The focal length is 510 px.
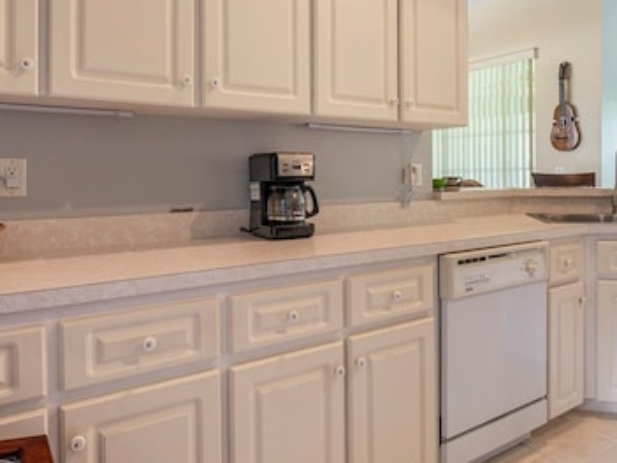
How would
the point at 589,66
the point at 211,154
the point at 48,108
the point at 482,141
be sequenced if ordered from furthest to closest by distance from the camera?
1. the point at 482,141
2. the point at 589,66
3. the point at 211,154
4. the point at 48,108

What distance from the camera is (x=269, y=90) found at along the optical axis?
1768mm

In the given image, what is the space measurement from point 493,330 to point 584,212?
4.34 feet

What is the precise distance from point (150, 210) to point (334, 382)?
88 cm

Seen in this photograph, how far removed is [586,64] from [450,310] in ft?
13.4

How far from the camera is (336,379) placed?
1.58m

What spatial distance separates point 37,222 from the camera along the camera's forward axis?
5.50ft

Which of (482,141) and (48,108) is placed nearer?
(48,108)

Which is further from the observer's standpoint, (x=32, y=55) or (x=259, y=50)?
(x=259, y=50)

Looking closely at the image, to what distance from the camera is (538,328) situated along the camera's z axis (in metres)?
2.11

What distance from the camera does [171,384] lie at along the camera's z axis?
1317 millimetres

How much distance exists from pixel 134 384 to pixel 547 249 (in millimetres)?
1662

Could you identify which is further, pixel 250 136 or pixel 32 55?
pixel 250 136

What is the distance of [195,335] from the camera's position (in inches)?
52.9

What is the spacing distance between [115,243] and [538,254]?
1.61 m

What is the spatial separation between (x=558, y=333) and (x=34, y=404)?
1.96 meters

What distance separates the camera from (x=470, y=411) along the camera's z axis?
1933mm

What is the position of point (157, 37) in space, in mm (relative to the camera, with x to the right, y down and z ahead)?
(-460, -597, 1545)

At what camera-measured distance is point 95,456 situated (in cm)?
125

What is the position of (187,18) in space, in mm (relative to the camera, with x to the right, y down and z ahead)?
(-381, -678, 1585)

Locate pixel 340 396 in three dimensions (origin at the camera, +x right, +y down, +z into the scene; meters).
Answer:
(0.10, 0.49, 1.60)

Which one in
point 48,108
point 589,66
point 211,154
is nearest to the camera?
point 48,108

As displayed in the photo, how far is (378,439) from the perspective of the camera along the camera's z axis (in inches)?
67.1
